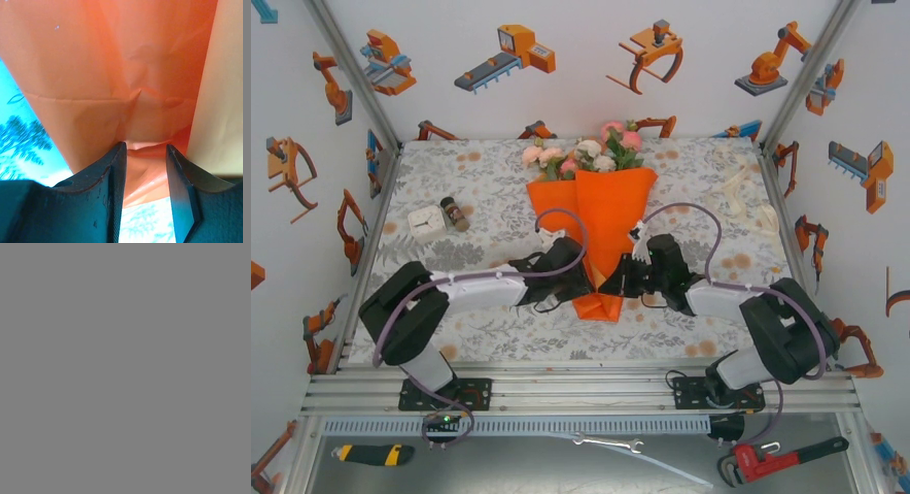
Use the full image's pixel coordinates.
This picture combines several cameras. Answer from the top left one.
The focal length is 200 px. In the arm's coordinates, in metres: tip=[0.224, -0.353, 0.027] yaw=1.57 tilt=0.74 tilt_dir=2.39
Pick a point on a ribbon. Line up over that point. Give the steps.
Ribbon: at (222, 101)
Where the gripper would land: (140, 142)
Offset right in the picture ≈ 0.036 m
Offset up in the picture ≈ 0.037 m
Picture right, in the arm's axes = (cos(yaw), sin(yaw)) = (cos(1.57), sin(1.57)) = (0.001, 1.000)
Picture up, in the arm's axes = (-sin(yaw), cos(yaw)) = (-1.000, 0.001)
Move = offset right × picture right + offset up × picture up = 0.036 × (0.001, 1.000) + 0.037 × (-1.000, 0.001) = (-0.037, 0.036) m
New position = tip + move = (0.224, -0.353) + (-0.037, 0.036) = (0.187, -0.317) m
Distance to move = √((-0.037)² + 0.036²) = 0.052 m
Lined up to begin with (within 0.02 m)? 0.052 ≥ 0.02, so no
